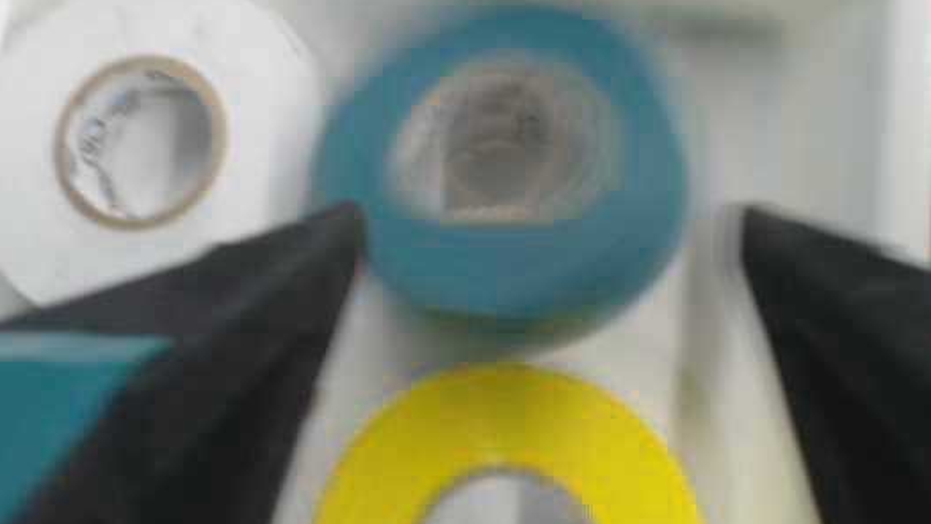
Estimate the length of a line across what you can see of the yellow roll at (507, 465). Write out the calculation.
Real size ≈ 6.3 cm
Opposite edges: (336, 464), (679, 466)
Size in pixels = √((679 - 336)² + (466 - 464)²) = 343 px
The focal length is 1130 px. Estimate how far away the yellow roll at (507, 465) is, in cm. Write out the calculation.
Distance from the camera = focal length × real size / size in pixels = 1130 × 6.3 / 343 = 20.8 cm
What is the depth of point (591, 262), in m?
0.174
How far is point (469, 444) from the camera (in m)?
0.207
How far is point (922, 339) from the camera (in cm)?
10.1
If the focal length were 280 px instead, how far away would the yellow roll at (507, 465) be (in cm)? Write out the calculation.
Distance from the camera = focal length × real size / size in pixels = 280 × 6.3 / 343 = 5.1 cm
